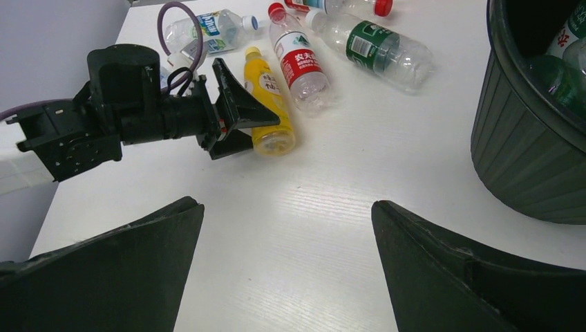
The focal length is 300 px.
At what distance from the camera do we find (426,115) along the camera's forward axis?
44.0 cm

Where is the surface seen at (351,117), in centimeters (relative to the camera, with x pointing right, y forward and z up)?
(9.8, 48.4, 7.7)

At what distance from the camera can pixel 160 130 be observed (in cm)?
38.7

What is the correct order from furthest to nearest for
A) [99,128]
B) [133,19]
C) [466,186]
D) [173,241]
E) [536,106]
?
[133,19] → [466,186] → [99,128] → [536,106] → [173,241]

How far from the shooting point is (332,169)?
0.472m

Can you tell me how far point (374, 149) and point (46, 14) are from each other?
79.8cm

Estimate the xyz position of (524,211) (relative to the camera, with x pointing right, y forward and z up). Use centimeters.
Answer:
(28.1, 35.4, -5.7)

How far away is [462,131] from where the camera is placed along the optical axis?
416 mm

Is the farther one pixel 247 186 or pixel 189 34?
pixel 189 34

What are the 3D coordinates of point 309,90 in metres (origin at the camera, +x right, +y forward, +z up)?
(0.030, 0.471, 0.117)

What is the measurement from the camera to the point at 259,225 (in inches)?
19.41

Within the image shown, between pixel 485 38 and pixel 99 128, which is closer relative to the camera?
pixel 99 128

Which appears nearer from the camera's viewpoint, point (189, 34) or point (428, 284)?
point (428, 284)

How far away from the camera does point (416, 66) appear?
0.424 meters

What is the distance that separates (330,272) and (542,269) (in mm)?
393

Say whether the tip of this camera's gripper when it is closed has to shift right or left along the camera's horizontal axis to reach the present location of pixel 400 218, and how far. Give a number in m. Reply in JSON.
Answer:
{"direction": "right", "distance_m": 0.044}

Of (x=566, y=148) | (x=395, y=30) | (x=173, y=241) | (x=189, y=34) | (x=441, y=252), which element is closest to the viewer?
(x=441, y=252)

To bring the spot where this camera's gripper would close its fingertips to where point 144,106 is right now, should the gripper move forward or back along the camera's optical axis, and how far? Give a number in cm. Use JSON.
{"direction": "forward", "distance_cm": 20.9}

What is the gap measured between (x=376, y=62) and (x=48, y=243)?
79.5 cm

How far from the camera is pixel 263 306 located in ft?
1.488

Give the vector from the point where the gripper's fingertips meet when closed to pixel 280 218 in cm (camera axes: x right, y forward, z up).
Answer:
(-1.3, 33.3, -6.9)

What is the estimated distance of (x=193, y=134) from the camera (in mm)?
421

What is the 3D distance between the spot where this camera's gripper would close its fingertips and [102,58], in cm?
28.1

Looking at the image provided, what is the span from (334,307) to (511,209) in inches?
10.35

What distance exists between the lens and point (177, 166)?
0.592 metres

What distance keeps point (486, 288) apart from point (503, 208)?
0.388 metres

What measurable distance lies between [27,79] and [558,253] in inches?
39.65
